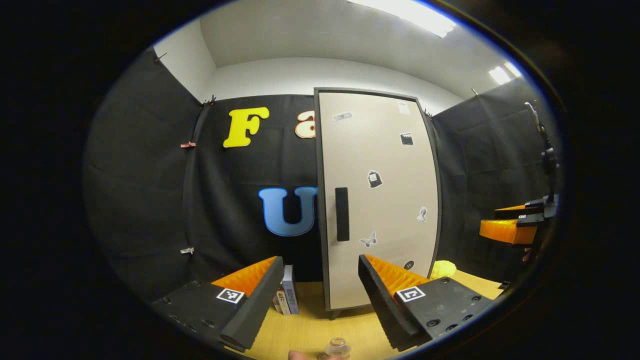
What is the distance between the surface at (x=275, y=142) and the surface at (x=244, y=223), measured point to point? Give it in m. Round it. 0.57 metres
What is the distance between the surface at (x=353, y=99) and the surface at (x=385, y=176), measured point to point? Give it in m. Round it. 0.31 metres
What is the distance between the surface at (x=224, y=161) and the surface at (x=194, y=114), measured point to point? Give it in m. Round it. 0.48 metres
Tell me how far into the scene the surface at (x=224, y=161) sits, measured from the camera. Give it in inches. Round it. 33 inches
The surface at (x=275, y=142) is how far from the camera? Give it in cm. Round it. 92 centimetres
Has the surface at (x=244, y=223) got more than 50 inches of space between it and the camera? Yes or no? No
